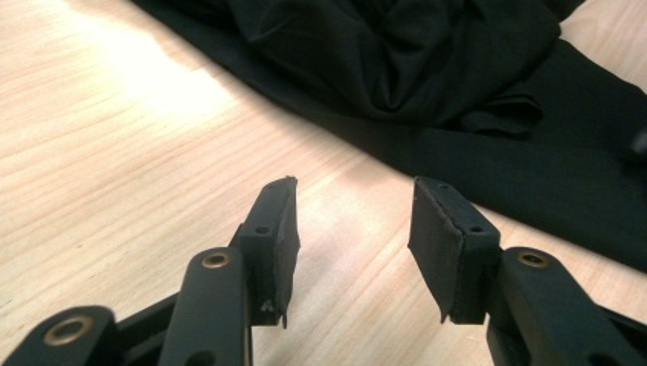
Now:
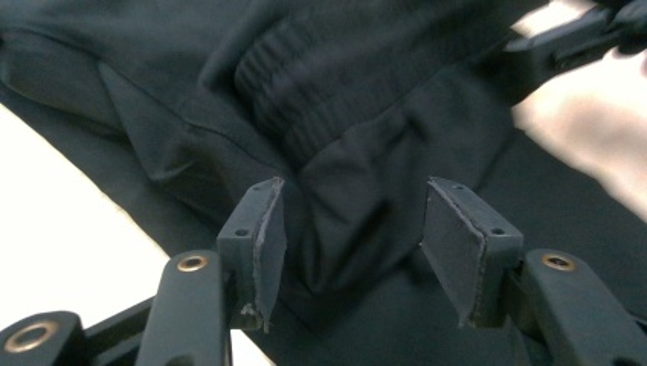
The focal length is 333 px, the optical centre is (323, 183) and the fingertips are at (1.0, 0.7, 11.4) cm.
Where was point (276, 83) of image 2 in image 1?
out of view
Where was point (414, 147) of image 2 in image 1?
[469, 24]
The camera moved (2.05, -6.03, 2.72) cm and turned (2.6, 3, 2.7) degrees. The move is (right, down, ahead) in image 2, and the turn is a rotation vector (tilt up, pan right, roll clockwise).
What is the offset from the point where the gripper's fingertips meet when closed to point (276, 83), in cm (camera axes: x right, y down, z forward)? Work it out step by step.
Match in image 1: out of view, so can't triangulate
Depth by eye ≈ 15.3 cm
Right of the camera = (x - centre x) * depth / focal length = (276 - 323) * 15.3 / 333 = -2.2 cm
Down from the camera = (y - centre y) * depth / focal length = (83 - 183) * 15.3 / 333 = -4.6 cm
From the fingertips = (right, down, depth) - fingertips = (-2.2, -4.6, 15.3) - (1.0, 0.7, 11.4) = (-3.2, -5.3, 3.9) cm
Would closing now pinch that exact spot? no
